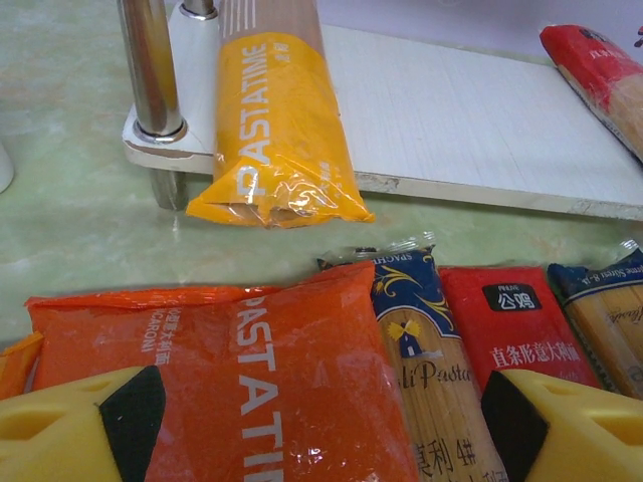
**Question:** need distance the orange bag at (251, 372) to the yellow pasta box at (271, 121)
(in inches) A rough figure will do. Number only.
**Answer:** 5

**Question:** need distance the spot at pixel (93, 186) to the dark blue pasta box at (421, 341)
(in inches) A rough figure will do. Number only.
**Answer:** 10

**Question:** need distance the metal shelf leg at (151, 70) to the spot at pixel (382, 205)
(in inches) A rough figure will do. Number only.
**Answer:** 8

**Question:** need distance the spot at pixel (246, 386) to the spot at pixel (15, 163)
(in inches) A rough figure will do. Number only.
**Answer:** 10

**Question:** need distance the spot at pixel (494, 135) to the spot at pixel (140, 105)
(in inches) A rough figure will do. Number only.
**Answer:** 10

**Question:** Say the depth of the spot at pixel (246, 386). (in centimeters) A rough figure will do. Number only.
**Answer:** 16

